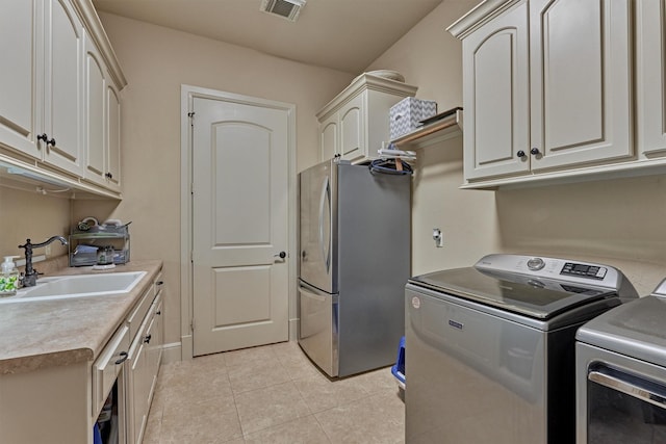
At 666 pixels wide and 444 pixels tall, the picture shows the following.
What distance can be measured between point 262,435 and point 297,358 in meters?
1.00

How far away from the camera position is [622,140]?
3.47ft

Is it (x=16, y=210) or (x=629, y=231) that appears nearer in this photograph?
(x=629, y=231)

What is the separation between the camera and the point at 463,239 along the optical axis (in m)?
2.12

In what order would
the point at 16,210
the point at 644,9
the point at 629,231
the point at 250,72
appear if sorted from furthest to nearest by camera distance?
the point at 250,72 → the point at 16,210 → the point at 629,231 → the point at 644,9

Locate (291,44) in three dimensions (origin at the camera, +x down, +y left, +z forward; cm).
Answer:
(-165, 38, 288)

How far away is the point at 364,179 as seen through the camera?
246cm

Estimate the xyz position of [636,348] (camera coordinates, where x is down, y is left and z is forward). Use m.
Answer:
(0.33, -0.78, 0.80)

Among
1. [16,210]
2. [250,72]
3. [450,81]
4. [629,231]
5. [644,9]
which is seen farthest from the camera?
[250,72]

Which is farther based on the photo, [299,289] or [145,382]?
[299,289]

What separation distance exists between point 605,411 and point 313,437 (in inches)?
56.4

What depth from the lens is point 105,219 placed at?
2.50 m

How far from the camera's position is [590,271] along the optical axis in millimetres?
1352

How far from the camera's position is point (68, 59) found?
150 cm

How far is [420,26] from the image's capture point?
8.33 ft

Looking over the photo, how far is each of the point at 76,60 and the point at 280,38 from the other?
5.54ft

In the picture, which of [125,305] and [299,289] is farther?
[299,289]

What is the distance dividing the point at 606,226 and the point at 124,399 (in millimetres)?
2190

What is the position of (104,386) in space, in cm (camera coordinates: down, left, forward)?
(51, 71, 97)

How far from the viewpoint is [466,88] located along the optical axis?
164cm

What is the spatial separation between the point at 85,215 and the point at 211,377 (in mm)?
1611

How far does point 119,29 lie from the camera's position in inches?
100

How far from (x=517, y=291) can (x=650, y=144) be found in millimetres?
667
